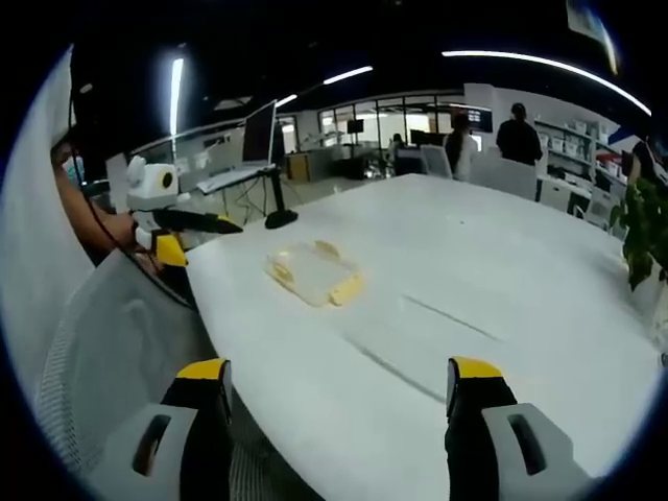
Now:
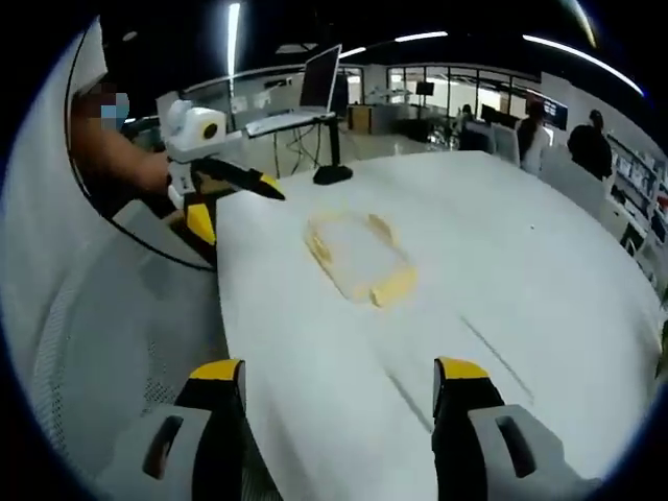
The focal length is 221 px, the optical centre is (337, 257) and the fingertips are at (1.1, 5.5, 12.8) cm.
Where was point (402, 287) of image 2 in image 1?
[356, 288]
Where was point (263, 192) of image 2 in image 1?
[222, 230]
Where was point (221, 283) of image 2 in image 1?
[201, 308]
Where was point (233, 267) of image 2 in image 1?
[208, 297]
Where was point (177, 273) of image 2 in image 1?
[161, 309]
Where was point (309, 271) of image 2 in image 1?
[274, 292]
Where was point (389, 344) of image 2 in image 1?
[355, 329]
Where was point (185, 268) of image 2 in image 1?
[166, 304]
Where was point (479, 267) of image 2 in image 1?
[420, 262]
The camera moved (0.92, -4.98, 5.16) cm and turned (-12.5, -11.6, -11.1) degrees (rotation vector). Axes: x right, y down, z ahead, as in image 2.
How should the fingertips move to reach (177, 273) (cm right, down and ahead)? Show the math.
Match in image 1: (161, 309)
Lens distortion: too large to triangulate
Depth by eye ≈ 23.2 cm
Right of the camera ≈ -20.6 cm
Down from the camera ≈ 2.2 cm
Offset = (right, down, depth) - fingertips = (-20.6, 2.2, 23.2) - (1.1, 5.5, 12.8) = (-21.7, -3.3, 10.4) cm
Between the fingers? no
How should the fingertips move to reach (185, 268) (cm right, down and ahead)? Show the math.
Match in image 1: (166, 304)
Lens distortion: too large to triangulate
Depth by eye ≈ 25.2 cm
Right of the camera ≈ -20.9 cm
Down from the camera ≈ 1.6 cm
Offset = (right, down, depth) - fingertips = (-20.9, 1.6, 25.2) - (1.1, 5.5, 12.8) = (-22.0, -3.9, 12.4) cm
Between the fingers? no
